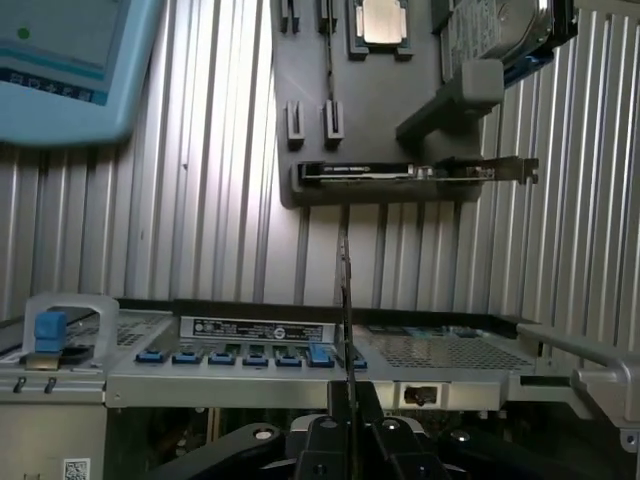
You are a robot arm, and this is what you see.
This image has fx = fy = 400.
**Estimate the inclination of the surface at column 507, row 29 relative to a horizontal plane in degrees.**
90°.

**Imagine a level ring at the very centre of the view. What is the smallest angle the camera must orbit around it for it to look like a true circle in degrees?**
9°.

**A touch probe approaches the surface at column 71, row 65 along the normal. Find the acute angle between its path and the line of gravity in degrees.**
3°.

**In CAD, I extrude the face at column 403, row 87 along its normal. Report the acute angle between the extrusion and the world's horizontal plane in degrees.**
89°.

